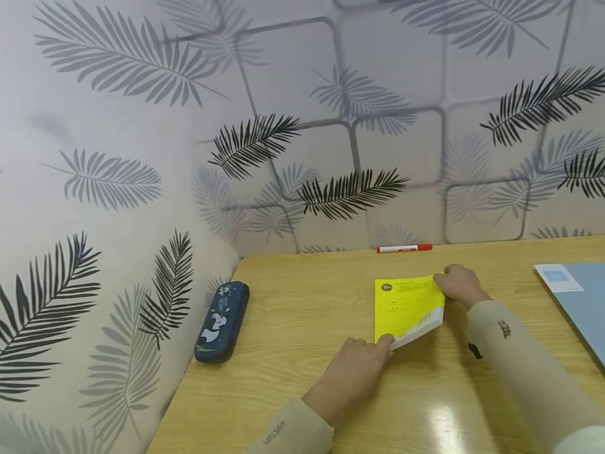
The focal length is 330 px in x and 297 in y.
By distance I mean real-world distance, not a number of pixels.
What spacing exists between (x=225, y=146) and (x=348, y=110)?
11.21 inches

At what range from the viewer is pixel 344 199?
2.631ft

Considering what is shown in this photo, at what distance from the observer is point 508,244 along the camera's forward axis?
75.7 centimetres

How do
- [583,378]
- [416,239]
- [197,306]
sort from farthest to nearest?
[416,239], [197,306], [583,378]

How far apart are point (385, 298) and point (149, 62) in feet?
2.26

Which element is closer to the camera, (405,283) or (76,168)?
(76,168)

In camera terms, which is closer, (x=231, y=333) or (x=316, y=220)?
(x=231, y=333)

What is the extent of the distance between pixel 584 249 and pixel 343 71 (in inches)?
27.63

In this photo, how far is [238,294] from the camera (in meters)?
0.79

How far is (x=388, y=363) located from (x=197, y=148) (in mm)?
636

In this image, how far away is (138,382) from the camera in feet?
1.88

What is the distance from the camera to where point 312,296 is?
0.77 metres

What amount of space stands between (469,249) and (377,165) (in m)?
0.34

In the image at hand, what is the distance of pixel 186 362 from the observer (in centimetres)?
69.4

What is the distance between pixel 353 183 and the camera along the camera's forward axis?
2.529 feet

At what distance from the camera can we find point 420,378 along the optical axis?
1.813 ft

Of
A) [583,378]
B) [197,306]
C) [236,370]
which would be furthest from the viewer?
[197,306]

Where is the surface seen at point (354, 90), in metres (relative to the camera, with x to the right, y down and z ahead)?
(0.104, -0.299, 0.637)

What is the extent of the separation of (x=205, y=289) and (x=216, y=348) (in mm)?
175

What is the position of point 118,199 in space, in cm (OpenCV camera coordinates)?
(-30.8, -5.2, 59.1)

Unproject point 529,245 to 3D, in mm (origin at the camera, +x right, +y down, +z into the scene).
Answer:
(557, 51, 739)

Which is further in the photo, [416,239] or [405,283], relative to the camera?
[416,239]

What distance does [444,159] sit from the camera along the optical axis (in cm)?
69.5
